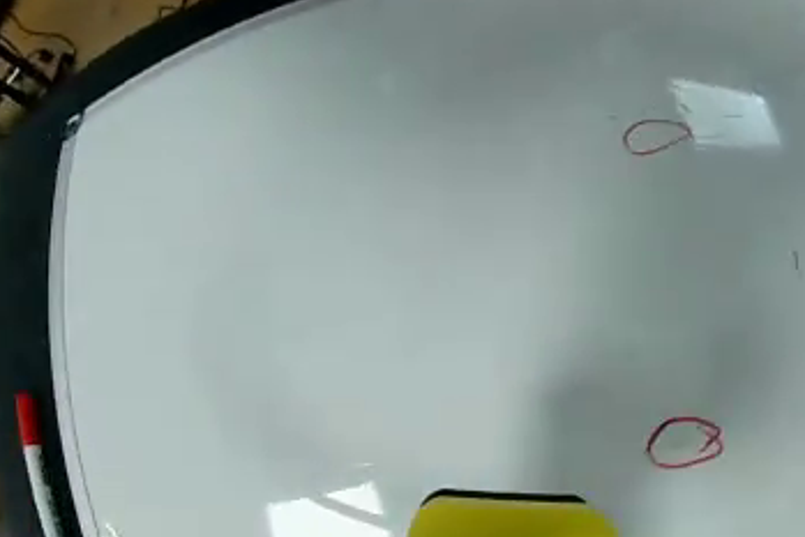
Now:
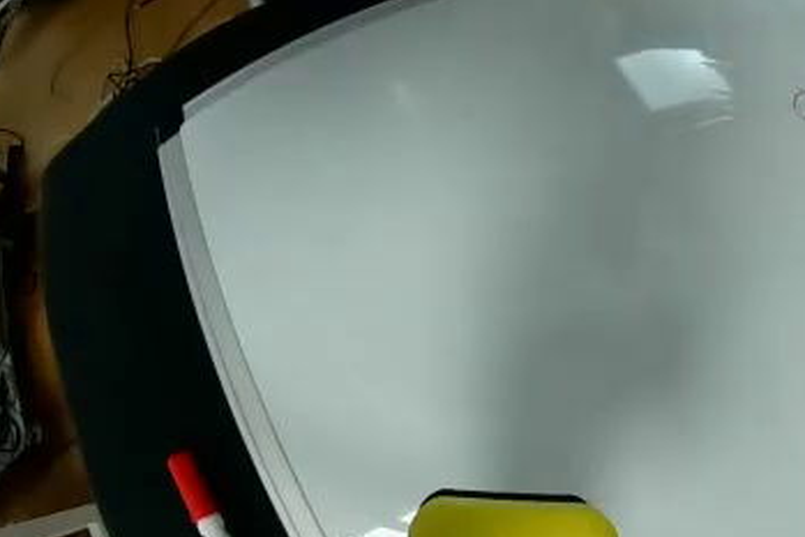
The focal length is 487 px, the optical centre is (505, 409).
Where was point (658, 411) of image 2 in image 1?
[313, 458]
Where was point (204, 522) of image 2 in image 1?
[28, 450]
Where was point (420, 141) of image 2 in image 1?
[202, 169]
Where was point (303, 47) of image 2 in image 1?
[170, 66]
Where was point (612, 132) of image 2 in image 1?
[358, 165]
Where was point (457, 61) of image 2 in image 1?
[260, 88]
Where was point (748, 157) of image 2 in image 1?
[515, 196]
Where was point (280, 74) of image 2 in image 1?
[146, 92]
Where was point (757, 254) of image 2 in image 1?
[477, 313]
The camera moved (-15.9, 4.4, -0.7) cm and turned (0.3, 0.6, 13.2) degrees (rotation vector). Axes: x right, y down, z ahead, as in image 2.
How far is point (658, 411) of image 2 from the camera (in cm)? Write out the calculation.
In image 1: (313, 458)
Lens distortion: too large to triangulate
Depth ≈ 22.4 cm
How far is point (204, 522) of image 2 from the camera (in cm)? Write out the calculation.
In image 1: (28, 450)
Lens distortion: too large to triangulate
Depth ≈ 21.2 cm
